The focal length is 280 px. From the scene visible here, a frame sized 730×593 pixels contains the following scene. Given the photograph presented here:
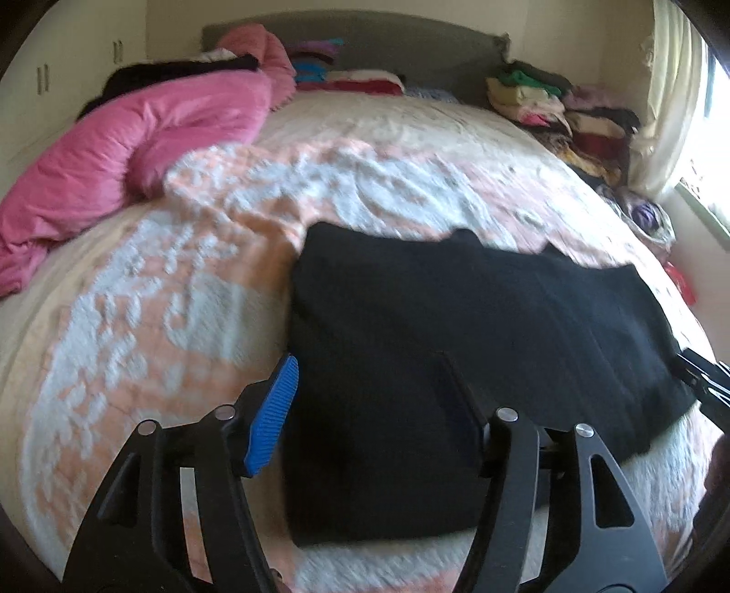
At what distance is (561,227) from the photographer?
36.2 centimetres

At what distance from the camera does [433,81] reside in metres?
1.404

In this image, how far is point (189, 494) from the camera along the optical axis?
0.333ft

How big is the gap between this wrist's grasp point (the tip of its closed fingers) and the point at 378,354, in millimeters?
30

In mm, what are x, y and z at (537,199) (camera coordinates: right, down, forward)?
(325, -171, 437)

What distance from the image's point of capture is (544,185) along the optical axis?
52.0cm

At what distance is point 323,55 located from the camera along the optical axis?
119.2 cm

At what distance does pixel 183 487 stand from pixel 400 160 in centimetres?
51.7

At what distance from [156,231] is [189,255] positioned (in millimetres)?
92

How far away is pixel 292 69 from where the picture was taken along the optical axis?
1149 millimetres

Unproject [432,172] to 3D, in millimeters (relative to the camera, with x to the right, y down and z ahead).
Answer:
(115, -197, 433)

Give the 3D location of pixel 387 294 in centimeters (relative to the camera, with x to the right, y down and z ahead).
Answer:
(1.6, 0.2, 19.0)

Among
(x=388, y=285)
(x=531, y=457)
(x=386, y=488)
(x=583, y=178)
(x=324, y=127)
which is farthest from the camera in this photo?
(x=583, y=178)

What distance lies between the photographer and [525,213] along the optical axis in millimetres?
373

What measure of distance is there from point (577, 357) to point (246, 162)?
19.55 inches

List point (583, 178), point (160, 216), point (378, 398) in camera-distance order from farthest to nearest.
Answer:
point (583, 178) > point (160, 216) > point (378, 398)

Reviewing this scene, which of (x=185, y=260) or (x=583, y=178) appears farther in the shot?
(x=583, y=178)

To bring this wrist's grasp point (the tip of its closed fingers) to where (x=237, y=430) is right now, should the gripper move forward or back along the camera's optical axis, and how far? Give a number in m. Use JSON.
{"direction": "back", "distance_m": 0.066}

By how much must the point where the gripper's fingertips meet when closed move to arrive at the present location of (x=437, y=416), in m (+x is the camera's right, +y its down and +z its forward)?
(0.038, 0.030, 0.001)

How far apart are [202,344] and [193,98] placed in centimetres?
47.9

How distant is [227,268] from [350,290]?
0.115 m

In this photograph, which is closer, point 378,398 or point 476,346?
point 378,398

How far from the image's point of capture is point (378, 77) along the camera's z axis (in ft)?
4.149

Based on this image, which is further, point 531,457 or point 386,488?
point 386,488

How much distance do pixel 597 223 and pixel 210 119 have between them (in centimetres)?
78.4

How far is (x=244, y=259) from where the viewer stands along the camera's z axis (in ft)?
0.754

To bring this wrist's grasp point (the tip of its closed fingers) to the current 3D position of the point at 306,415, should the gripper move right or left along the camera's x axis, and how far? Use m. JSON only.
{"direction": "left", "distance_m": 0.029}
